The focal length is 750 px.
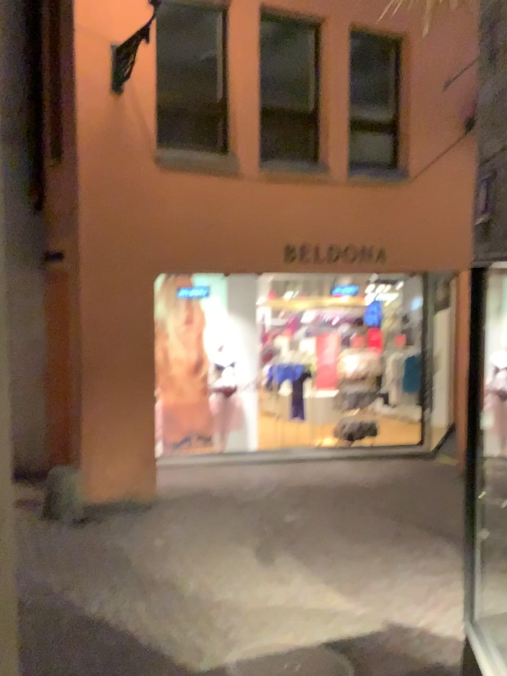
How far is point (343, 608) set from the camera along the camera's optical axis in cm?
497

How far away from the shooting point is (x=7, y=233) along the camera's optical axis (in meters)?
1.74

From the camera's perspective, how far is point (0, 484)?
67.9 inches

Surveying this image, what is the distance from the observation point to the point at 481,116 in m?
2.56

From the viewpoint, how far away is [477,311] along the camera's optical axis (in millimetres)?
2862

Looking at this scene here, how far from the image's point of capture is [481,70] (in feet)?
8.28

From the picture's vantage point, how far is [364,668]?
13.8 feet

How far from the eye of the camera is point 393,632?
183 inches

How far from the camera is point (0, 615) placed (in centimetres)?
175

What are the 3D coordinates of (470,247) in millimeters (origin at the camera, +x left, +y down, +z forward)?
(-782, -326, 2682)
